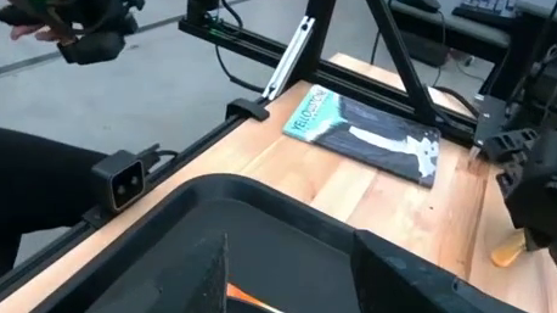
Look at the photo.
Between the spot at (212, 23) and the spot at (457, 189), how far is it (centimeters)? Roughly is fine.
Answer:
54cm
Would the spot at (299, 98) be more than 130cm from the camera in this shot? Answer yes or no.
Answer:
no
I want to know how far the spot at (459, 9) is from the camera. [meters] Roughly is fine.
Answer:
1.02m
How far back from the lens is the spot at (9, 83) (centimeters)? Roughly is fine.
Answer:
205cm
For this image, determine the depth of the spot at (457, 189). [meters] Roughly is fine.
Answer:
0.54m
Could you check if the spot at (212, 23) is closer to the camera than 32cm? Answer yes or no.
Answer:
no
